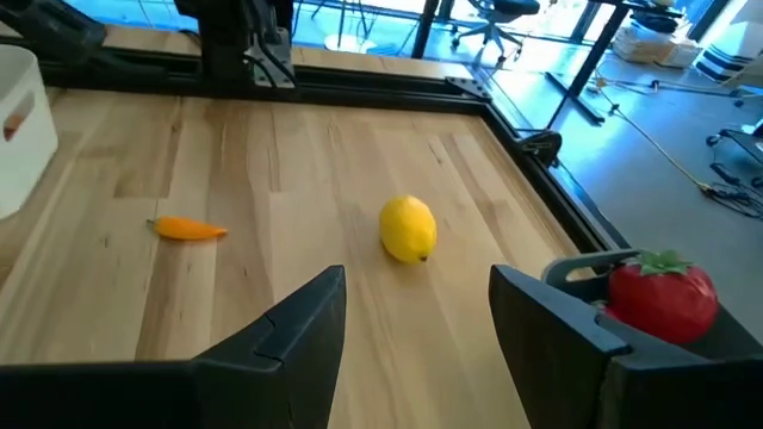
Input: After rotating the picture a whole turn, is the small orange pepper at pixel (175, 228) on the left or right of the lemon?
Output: Left.
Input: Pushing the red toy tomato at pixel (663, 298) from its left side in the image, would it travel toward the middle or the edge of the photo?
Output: The edge.
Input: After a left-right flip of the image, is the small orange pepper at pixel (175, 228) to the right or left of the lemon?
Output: Right.
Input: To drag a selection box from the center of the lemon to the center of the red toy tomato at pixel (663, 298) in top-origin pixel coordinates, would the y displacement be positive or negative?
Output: Positive.
